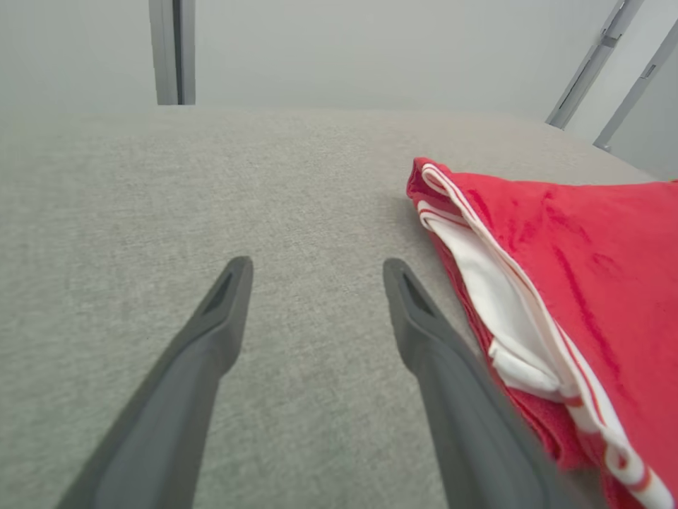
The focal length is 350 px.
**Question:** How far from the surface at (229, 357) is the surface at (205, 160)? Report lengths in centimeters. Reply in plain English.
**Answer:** Roughly 17.5 cm in a straight line.

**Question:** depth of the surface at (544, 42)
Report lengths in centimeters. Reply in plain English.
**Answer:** 85.7 cm or so.

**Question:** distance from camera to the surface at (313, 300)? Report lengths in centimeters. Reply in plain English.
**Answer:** About 15.6 cm.

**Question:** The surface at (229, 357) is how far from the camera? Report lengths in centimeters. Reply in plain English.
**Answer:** About 8.2 cm from the camera.

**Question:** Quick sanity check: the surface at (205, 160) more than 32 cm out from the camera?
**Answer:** No

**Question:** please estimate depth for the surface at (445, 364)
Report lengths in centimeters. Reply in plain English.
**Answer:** 7.2 cm from the camera.

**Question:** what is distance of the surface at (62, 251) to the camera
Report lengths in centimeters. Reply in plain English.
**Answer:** Roughly 14.7 cm.

